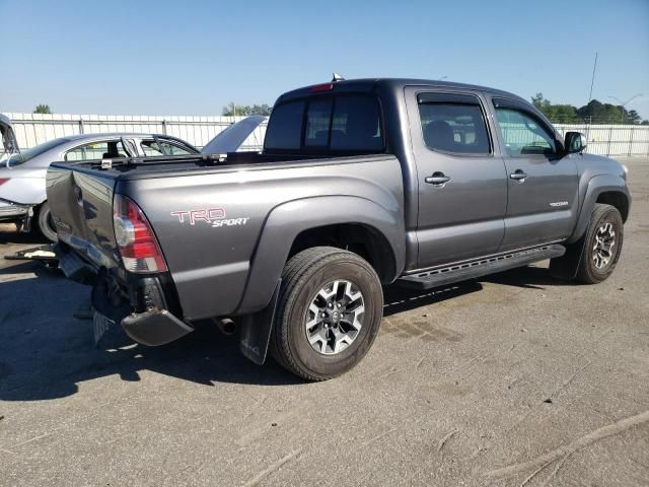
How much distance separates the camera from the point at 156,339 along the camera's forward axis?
291 cm

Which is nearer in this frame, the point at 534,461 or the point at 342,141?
the point at 534,461

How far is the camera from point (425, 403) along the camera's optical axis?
3.14 m

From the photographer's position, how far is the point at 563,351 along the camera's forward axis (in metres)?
3.88

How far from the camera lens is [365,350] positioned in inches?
142

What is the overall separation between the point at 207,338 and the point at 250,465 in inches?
69.9

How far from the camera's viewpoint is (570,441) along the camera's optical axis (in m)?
2.73

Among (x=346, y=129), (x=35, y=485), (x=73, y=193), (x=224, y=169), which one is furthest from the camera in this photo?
(x=346, y=129)

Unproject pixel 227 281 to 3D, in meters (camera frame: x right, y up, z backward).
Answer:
(-0.56, -0.22, -3.01)

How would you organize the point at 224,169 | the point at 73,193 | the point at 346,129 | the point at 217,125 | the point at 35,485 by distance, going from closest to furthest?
the point at 35,485 < the point at 224,169 < the point at 73,193 < the point at 346,129 < the point at 217,125

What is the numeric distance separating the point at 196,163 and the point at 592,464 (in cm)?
392

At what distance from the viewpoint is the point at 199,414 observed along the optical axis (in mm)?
3045

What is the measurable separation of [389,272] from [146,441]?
6.52 feet

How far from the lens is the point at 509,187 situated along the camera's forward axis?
4473 mm

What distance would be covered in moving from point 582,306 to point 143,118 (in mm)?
15356

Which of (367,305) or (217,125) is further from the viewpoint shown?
(217,125)

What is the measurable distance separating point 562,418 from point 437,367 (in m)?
0.88

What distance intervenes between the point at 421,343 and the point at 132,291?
2.21 metres

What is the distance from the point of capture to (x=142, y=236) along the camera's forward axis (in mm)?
2730

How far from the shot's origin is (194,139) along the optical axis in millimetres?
17859

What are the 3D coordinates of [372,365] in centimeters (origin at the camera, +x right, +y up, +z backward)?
(34, -86, -366)

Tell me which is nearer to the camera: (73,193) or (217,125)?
(73,193)

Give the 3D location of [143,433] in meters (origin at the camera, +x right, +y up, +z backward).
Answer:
(-1.00, -1.05, -2.85)
